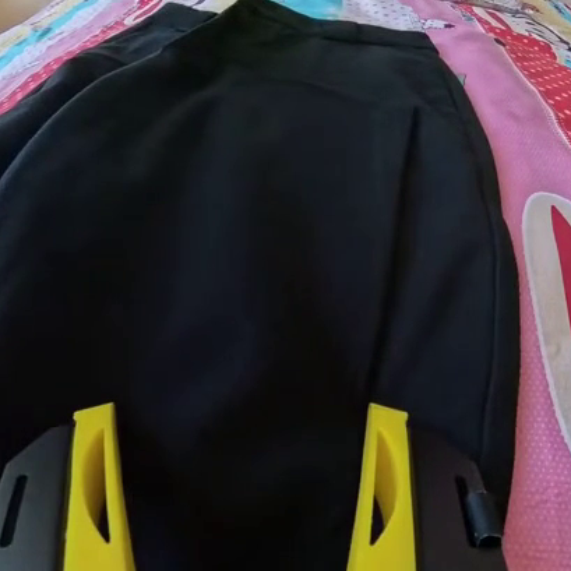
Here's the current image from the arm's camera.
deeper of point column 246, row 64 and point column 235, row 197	point column 246, row 64
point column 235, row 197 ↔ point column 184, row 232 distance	0.031 m
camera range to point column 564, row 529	0.107 m
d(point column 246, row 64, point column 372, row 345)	0.237 m
